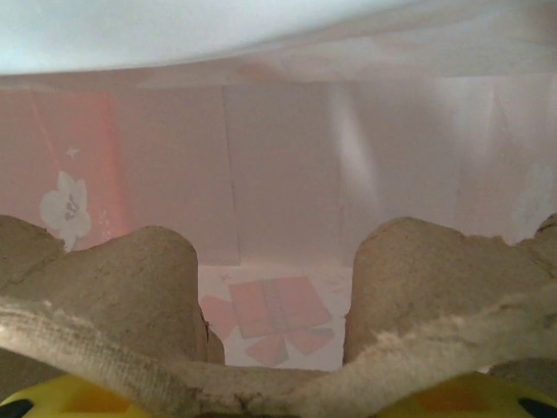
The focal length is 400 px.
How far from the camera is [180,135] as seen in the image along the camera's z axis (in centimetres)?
17.1

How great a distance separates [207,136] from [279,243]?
5.8 cm

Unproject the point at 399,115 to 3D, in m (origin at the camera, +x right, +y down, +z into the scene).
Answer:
(0.048, -0.037, 0.160)

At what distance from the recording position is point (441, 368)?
0.053 meters

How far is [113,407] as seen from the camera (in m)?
0.067

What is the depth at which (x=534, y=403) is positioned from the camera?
0.202ft

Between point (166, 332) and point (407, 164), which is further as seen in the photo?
point (407, 164)

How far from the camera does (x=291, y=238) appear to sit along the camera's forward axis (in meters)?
0.184

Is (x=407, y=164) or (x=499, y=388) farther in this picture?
(x=407, y=164)

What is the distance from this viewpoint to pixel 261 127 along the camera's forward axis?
167mm

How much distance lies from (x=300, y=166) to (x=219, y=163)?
0.035 m

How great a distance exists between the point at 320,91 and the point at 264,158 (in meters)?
0.036

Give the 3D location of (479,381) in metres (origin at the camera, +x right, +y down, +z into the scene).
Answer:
(0.034, 0.029, 0.068)

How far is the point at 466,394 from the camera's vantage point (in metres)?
0.067

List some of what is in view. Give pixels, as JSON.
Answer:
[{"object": "brown moulded pulp cup carrier", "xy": [264, 378]}]

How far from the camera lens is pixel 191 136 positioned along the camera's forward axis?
0.560 ft

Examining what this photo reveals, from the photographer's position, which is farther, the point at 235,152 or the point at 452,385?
the point at 235,152
